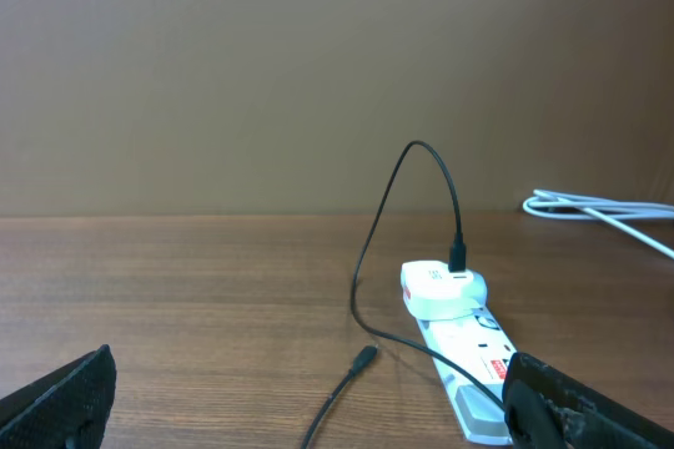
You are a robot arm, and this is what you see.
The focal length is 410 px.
<question>With 0.5 m more along my pointing direction, would I still be short of the white adapter near (444, 297)? Format: JSON</question>
<answer>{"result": false}</answer>
<question>The white adapter near (444, 297) is on the left or the right of the end effector? Format: JSON</question>
<answer>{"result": "right"}</answer>
